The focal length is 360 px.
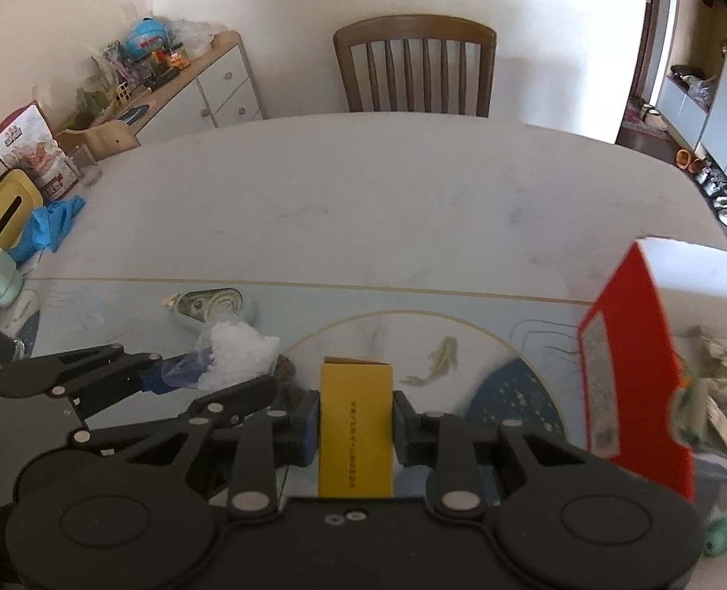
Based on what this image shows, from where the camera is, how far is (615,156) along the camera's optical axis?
0.370 metres

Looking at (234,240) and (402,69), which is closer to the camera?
(234,240)

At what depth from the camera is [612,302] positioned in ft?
0.622

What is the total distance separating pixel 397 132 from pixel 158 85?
729 mm

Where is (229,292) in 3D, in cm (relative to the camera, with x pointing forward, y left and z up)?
(29.3, 11.5, 0.3)

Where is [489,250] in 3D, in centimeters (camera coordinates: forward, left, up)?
(30.3, -11.2, 4.0)

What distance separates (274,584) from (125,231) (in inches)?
19.53

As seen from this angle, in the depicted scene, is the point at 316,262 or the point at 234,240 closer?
the point at 316,262

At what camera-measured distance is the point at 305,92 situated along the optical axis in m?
1.055

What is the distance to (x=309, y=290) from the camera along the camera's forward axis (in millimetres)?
303

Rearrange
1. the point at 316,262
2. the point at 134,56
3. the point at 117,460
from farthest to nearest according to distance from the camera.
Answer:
the point at 134,56 → the point at 316,262 → the point at 117,460

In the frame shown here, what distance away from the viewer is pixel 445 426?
3.52 inches

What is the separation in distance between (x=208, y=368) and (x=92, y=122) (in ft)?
2.854

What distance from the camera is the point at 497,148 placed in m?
0.388

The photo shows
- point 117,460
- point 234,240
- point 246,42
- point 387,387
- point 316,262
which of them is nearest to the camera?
point 117,460

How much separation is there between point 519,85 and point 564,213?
89.7 cm

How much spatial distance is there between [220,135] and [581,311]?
54.2 centimetres

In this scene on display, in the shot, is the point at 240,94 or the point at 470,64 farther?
the point at 240,94

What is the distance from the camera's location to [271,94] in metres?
1.063

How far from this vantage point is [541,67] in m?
0.852

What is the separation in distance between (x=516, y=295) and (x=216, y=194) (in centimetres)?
35.5

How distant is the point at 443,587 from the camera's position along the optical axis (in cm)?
3.5

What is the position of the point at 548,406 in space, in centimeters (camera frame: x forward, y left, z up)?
(22.1, -13.2, -7.7)
